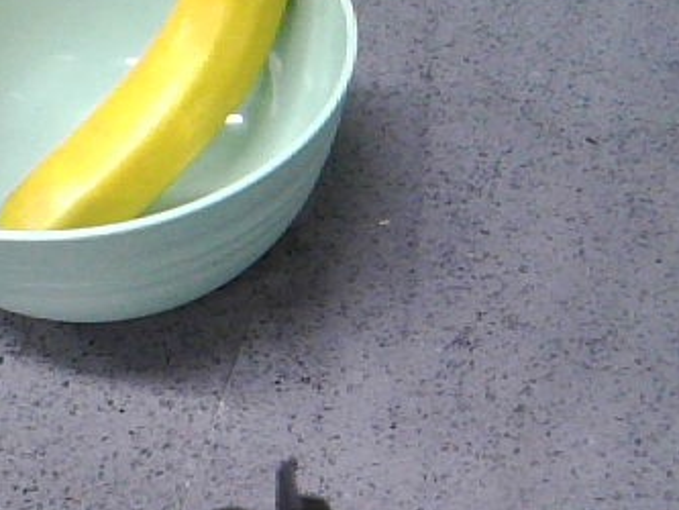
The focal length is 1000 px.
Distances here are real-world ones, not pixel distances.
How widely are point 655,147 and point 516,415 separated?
163 millimetres

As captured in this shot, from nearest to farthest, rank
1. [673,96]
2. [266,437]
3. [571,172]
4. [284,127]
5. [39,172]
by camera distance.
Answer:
1. [266,437]
2. [39,172]
3. [284,127]
4. [571,172]
5. [673,96]

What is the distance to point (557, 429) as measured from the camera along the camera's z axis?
1.198ft

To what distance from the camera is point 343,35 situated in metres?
0.367

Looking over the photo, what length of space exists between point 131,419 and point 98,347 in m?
0.037

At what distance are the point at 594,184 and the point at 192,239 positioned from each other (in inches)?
8.25

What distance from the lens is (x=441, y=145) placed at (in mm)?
466

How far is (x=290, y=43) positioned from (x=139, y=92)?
65 millimetres

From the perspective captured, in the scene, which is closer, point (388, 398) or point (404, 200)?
point (388, 398)

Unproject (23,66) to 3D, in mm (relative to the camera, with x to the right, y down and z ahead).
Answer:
(-139, -83, 439)

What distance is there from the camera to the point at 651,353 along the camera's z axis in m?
0.389

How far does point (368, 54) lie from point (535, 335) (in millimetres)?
187

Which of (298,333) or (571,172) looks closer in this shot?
(298,333)

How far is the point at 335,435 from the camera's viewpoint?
0.361m

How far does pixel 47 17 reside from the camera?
1.435 ft

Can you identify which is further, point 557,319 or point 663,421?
point 557,319

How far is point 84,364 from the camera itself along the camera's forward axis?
379 mm

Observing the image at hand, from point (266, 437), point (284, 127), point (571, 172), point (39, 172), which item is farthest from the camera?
point (571, 172)

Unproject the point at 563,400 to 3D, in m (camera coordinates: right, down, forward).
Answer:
(0.081, 0.053, 0.374)

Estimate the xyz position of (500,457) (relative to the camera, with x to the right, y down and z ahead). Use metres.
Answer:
(0.056, 0.071, 0.357)

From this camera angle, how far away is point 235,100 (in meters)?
0.396

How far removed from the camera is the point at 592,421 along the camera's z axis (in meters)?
0.368

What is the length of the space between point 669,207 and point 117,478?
25.7cm
